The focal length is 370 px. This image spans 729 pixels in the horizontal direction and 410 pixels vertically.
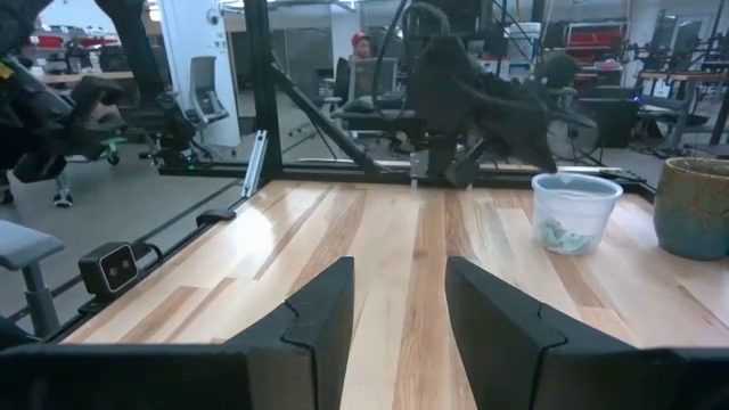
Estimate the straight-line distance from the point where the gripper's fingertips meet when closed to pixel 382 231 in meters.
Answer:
0.454

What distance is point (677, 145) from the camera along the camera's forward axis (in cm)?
347.3

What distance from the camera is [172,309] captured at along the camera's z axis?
1.295 feet

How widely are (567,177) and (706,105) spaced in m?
4.381

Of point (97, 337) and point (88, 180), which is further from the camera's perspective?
point (88, 180)

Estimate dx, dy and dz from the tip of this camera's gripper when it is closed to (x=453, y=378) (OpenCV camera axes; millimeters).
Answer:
(63, 123, 194)

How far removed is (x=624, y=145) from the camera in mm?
3536

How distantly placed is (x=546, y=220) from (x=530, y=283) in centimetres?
10.7

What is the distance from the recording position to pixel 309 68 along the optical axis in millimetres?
3894

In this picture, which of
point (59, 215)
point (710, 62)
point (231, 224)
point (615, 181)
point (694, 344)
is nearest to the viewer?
point (694, 344)

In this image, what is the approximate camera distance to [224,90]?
376.0 centimetres

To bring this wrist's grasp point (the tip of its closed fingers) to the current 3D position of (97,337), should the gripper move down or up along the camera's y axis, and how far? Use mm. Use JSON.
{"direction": "down", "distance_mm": 109}

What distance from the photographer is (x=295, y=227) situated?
58.5cm

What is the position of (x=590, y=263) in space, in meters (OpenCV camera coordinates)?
(0.289, 0.073, 0.470)

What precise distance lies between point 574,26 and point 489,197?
11.923 feet

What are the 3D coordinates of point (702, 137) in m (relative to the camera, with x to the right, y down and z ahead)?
(3.292, -0.676, 3.575)

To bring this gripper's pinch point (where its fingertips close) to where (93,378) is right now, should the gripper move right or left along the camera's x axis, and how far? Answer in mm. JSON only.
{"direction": "left", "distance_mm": 37}

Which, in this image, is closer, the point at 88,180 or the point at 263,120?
the point at 263,120

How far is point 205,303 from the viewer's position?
40.4 centimetres

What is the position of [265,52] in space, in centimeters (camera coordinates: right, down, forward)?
(-19.3, -30.0, 72.1)

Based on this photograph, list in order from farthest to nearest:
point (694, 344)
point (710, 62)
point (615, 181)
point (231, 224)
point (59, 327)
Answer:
point (710, 62) → point (615, 181) → point (231, 224) → point (59, 327) → point (694, 344)

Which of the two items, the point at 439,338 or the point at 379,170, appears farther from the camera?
the point at 379,170

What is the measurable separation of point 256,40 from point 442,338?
0.639 m

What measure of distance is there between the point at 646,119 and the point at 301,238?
167.43 inches

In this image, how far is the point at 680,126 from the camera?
3.396 metres

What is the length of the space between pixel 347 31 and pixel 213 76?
1437 millimetres

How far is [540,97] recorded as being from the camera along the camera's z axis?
0.380 m
